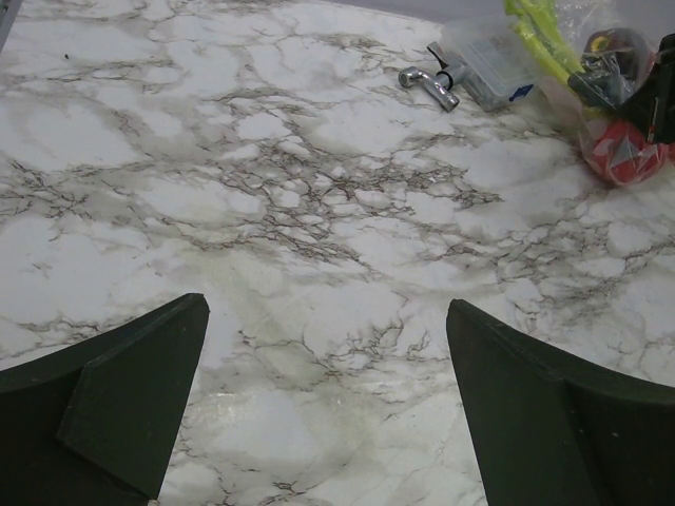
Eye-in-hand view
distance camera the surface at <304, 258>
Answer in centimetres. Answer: It's about 39.5 centimetres away.
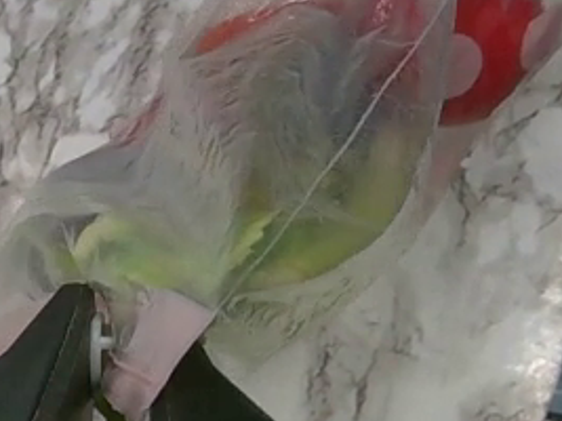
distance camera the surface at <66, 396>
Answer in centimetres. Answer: It's about 9.8 centimetres away.
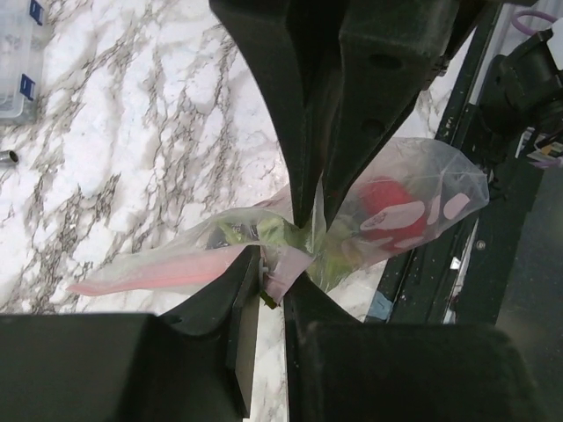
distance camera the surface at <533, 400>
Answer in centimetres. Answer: It's about 2.9 centimetres away.
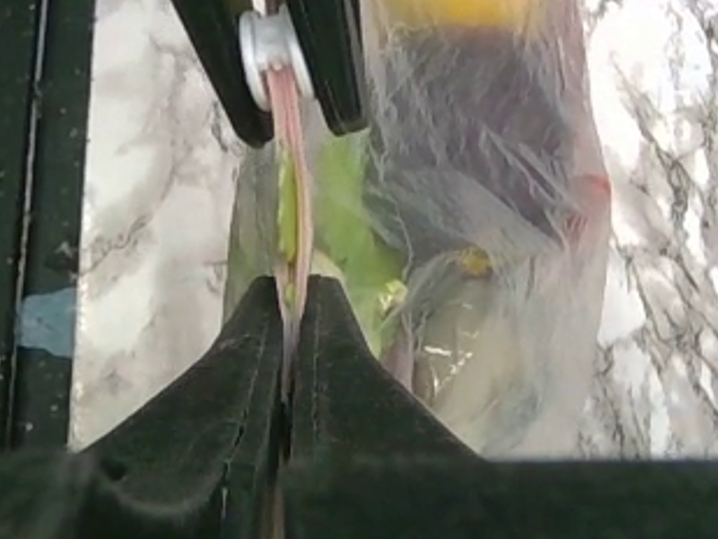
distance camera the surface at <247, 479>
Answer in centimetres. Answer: It's about 7.5 centimetres away.
